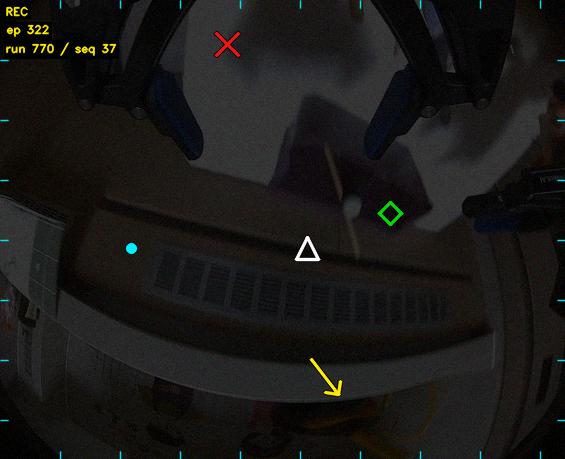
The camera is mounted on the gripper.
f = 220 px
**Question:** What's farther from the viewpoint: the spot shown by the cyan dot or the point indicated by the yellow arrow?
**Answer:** the spot shown by the cyan dot

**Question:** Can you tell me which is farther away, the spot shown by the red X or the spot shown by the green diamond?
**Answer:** the spot shown by the green diamond

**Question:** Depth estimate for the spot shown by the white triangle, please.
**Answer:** 0.358 metres

